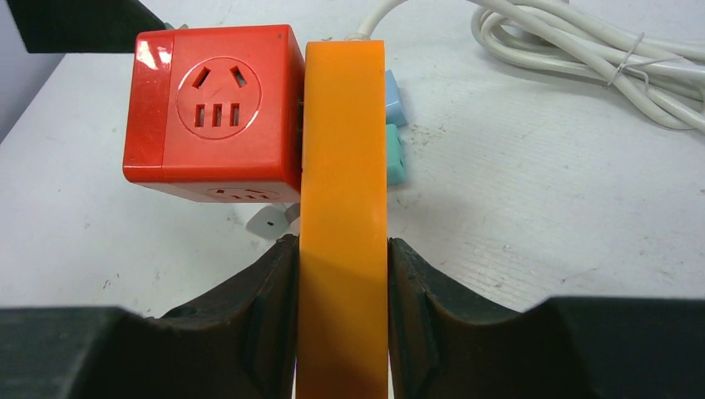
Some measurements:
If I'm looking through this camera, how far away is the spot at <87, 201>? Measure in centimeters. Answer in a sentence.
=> The spot at <87, 201> is at a depth of 40.4 centimetres.
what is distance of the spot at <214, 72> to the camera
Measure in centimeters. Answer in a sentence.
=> The camera sees the spot at <214, 72> at a depth of 12.7 centimetres.
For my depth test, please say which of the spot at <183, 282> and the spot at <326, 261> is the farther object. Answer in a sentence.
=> Of the spot at <183, 282> and the spot at <326, 261>, the one sitting further away is the spot at <183, 282>.
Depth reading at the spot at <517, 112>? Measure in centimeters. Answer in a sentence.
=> The distance between the lens and the spot at <517, 112> is 25.8 centimetres.
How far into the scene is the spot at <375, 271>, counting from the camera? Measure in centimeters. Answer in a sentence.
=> The spot at <375, 271> sits 12.2 centimetres from the camera.
